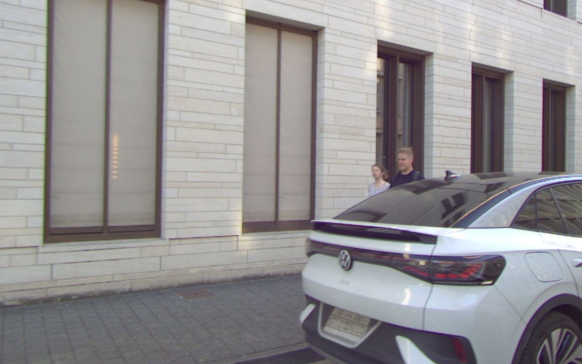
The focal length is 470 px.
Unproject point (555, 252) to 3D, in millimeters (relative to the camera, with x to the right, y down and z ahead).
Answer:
(1630, 414, 2810)

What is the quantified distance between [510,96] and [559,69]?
6.58 feet

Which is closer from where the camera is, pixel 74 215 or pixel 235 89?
pixel 74 215

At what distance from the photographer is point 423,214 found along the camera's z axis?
2.93 meters

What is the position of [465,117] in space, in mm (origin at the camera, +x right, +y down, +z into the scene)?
(3387, -1195, 8871)

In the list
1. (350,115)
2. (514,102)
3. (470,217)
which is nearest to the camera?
(470,217)

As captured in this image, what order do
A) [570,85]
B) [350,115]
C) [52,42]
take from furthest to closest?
[570,85], [350,115], [52,42]

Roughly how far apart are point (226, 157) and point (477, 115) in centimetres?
575

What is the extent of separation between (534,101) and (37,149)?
31.4 feet

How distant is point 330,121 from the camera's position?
723 centimetres

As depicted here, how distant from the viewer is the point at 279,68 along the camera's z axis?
278 inches

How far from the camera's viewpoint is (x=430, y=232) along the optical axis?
8.68ft

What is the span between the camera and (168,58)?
233 inches

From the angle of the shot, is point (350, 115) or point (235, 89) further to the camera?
point (350, 115)

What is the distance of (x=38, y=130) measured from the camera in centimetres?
530

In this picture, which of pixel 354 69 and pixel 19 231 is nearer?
pixel 19 231

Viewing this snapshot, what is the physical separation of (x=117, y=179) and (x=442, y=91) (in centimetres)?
584

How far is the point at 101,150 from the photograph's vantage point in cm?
577

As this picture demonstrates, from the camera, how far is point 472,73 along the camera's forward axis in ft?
30.9

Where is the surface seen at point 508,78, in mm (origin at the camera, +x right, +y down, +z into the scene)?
(4574, -2089, 9602)

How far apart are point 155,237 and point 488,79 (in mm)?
7682

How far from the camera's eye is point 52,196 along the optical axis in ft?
18.2

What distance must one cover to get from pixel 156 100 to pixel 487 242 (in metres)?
4.63
